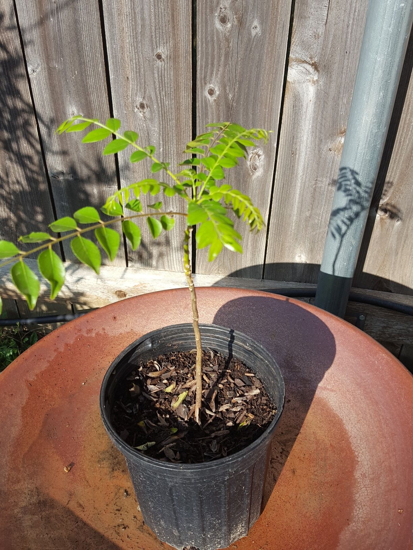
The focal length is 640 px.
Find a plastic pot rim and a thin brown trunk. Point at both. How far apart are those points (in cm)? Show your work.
Plastic pot rim: at (170, 464), depth ≈ 59.0 cm
Thin brown trunk: at (195, 324), depth ≈ 65.8 cm
Gap in the image plane ≈ 12.6 cm
Depth gap = 65.8 - 59.0 = 6.8 cm
Total distance = sqrt(gap in the image plane^2 + depth gap^2) = sqrt(12.6^2 + 6.8^2) = 14.3 cm
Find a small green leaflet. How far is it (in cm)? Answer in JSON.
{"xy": [52, 270], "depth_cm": 49.4}
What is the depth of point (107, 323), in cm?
84.6
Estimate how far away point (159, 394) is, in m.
0.714
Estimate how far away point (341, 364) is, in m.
0.779
